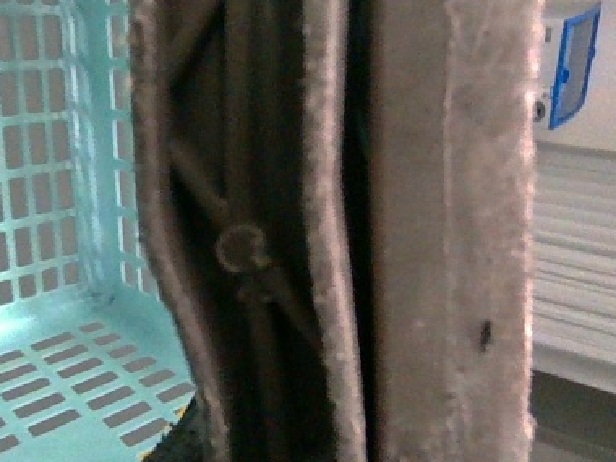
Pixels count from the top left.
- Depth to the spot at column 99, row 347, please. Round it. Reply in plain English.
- The depth of the spot at column 99, row 347 is 0.35 m.
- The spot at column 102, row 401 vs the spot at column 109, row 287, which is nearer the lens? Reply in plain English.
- In this photo, of the spot at column 102, row 401 and the spot at column 109, row 287, the one closer to the camera is the spot at column 102, row 401.
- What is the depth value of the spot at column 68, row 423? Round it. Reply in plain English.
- The camera sees the spot at column 68, row 423 at a depth of 0.29 m.
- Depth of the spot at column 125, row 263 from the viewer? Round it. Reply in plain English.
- The estimated depth of the spot at column 125, row 263 from the camera is 0.36 m.
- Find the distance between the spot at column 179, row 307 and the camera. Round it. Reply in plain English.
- Measured from the camera, the spot at column 179, row 307 is 0.09 m away.
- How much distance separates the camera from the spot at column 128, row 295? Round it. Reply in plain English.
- The spot at column 128, row 295 appears at a camera distance of 0.37 m.
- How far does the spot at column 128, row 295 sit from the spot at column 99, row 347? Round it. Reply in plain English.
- From the spot at column 99, row 347 to the spot at column 128, row 295 it is 0.03 m.
